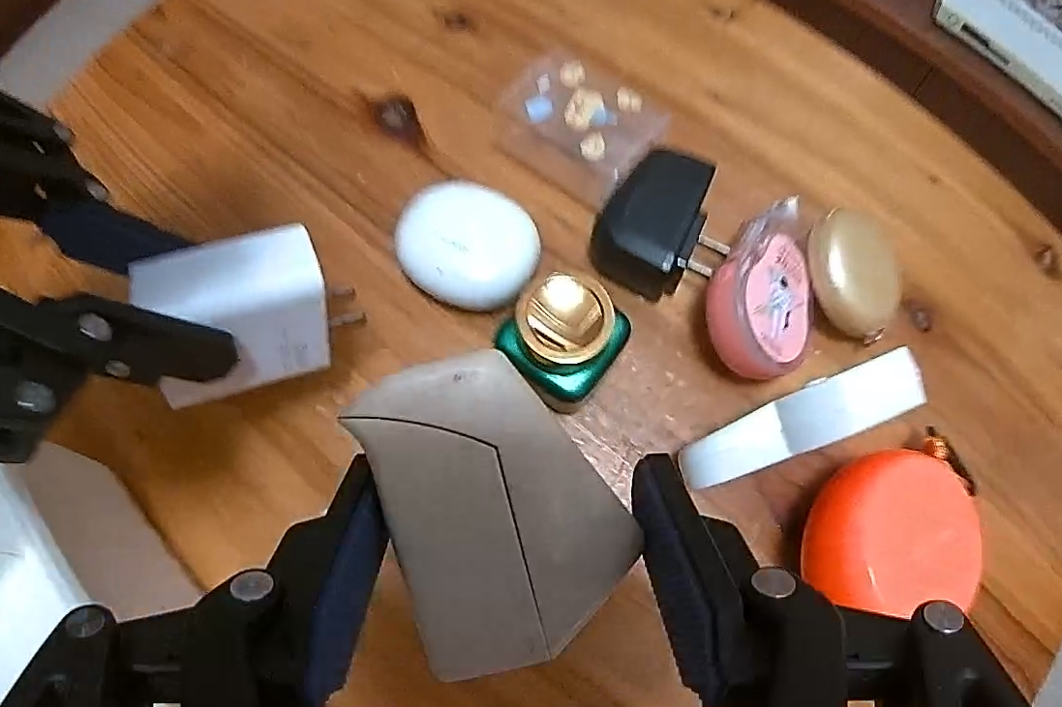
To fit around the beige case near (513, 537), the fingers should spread 3.9 cm.
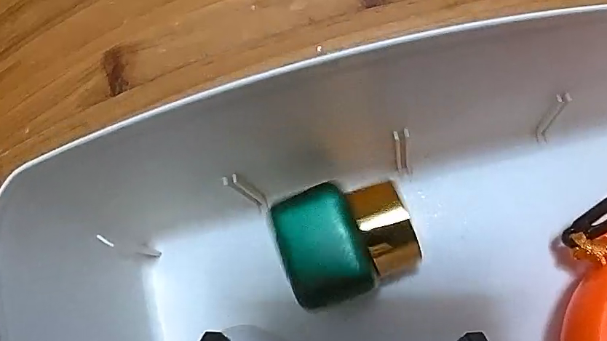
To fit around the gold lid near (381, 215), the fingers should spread 1.7 cm.
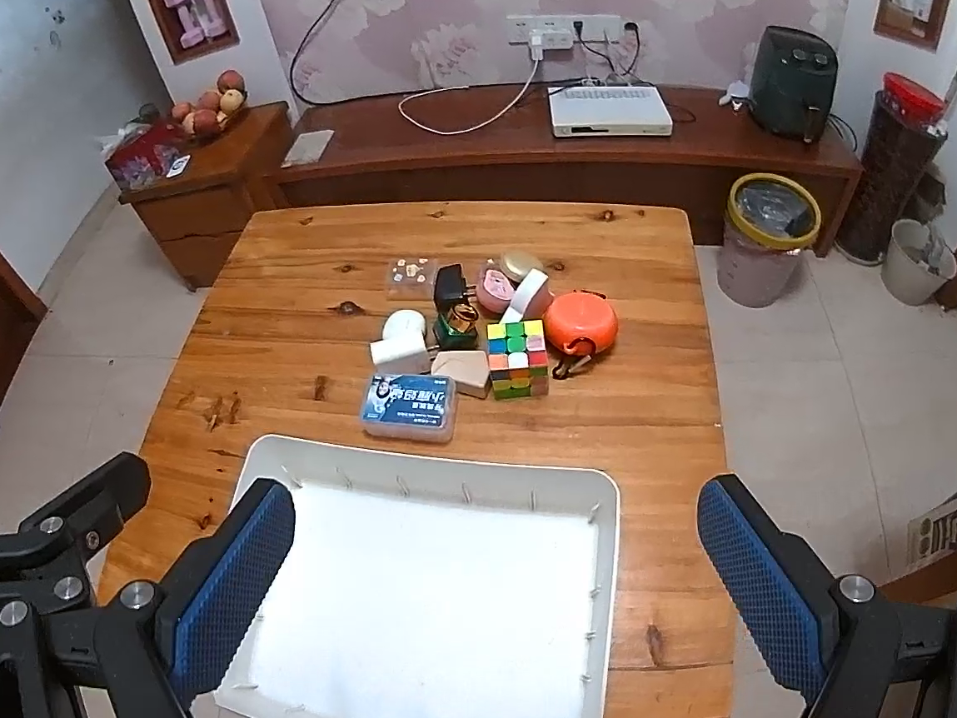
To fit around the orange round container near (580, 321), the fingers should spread 7.4 cm.
